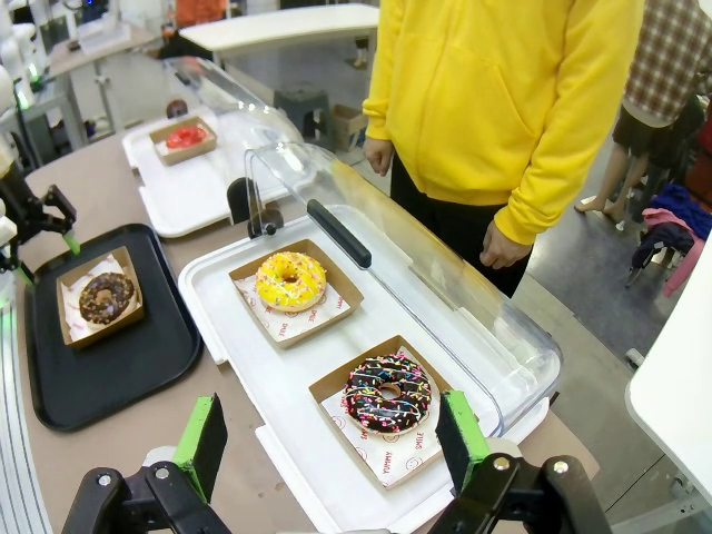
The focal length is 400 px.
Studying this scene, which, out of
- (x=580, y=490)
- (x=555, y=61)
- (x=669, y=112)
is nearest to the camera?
(x=580, y=490)

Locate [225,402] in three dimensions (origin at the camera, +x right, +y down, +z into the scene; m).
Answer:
(-0.153, 0.148, 0.438)

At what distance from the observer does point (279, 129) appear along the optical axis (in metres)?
0.560

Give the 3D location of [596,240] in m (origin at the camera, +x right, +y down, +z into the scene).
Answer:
(1.307, -0.186, 1.922)

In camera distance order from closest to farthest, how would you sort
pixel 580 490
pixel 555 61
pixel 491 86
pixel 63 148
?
pixel 580 490 → pixel 555 61 → pixel 491 86 → pixel 63 148

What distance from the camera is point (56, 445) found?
0.368 meters

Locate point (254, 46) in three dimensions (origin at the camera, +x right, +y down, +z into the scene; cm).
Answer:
(-43.7, -97.7, 149.3)

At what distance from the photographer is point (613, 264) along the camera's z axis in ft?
5.923

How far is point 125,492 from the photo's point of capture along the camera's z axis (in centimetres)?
7.6

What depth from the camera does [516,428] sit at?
15.95 inches

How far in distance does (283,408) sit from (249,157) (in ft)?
1.071

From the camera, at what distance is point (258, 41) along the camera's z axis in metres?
1.481

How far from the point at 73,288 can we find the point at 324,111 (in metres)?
2.111

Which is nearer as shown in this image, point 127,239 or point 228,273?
point 228,273

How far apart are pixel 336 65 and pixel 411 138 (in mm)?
2834

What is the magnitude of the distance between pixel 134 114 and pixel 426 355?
3101 millimetres

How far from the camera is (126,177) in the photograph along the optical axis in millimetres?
753

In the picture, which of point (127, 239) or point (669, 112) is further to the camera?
point (669, 112)

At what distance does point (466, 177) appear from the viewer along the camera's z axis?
59.9cm

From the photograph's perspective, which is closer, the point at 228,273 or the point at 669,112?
the point at 228,273

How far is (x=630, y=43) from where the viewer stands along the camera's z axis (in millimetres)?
352

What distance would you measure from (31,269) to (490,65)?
81.8 cm

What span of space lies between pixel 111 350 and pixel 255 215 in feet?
0.926
